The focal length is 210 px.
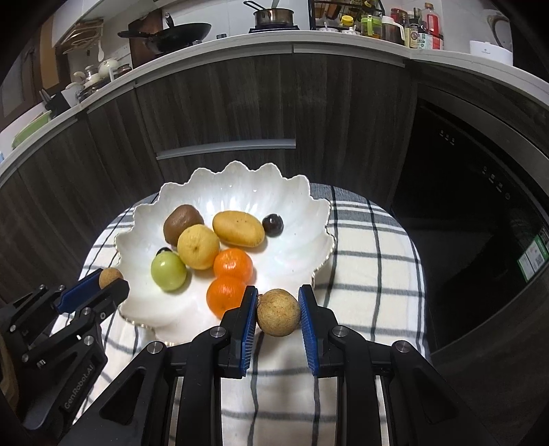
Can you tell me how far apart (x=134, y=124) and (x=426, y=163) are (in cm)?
107.8

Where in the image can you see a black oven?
[480,192]

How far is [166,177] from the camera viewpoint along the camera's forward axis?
837 mm

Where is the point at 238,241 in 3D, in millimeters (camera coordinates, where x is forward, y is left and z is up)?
(268, 50, -6)

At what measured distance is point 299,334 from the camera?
8.34 inches

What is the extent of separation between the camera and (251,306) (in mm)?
96

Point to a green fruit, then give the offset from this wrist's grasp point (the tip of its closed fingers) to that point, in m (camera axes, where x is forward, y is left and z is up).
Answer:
(168, 270), offset (0.098, 0.131, -0.005)

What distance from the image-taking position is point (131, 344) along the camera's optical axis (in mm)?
198

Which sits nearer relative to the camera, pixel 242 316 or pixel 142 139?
pixel 242 316

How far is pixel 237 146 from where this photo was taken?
0.714 metres

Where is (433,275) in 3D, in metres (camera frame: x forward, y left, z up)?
(0.524, -0.491, -0.123)

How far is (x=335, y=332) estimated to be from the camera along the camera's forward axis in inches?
2.87

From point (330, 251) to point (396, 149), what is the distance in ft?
2.227

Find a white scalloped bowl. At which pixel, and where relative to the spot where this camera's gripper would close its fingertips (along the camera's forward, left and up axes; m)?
(302, 219), offset (0.149, -0.032, 0.059)

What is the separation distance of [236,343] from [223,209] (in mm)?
292

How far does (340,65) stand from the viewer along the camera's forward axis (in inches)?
18.22

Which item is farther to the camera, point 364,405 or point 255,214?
point 255,214

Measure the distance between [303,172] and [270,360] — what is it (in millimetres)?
699

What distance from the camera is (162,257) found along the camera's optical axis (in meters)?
0.230

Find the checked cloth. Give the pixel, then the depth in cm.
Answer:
[371,247], 28.4 cm

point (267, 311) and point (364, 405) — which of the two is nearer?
point (364, 405)
